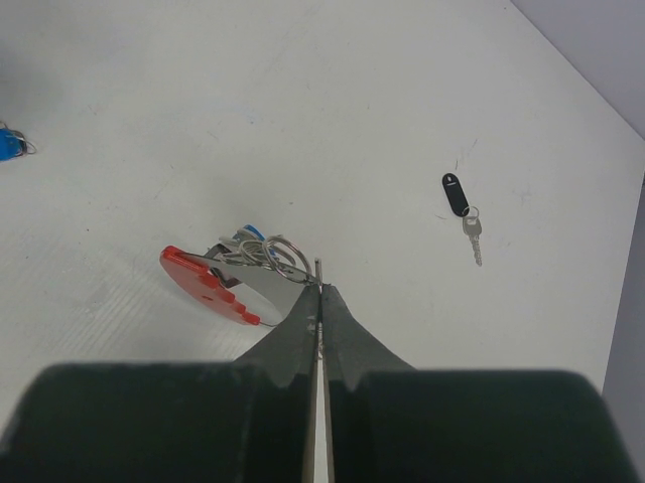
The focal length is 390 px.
**Question:** Which one is more distant from the lens: the spot at pixel (120, 51) or the spot at pixel (478, 69)?
**Answer:** the spot at pixel (478, 69)

**Question:** What is the distance between the camera and the spot at pixel (146, 61), in centimeters? Round it.
**Answer:** 31 centimeters

**Question:** Is the spot at pixel (35, 205) nearer than 10 centimeters to the camera or not? (yes/no)
**Answer:** no

**Question:** How far does the spot at pixel (110, 247) lie from the point of view of this shot, in centimeters? Round it.
**Answer:** 27 centimeters

**Question:** Out of the spot at pixel (80, 253) and the spot at pixel (300, 417), which one is the farther away?
**Answer:** the spot at pixel (80, 253)

**Question:** What's the spatial distance between the spot at pixel (146, 61) and the spot at pixel (110, 247), in centimeters? Round it.
**Answer:** 15 centimeters

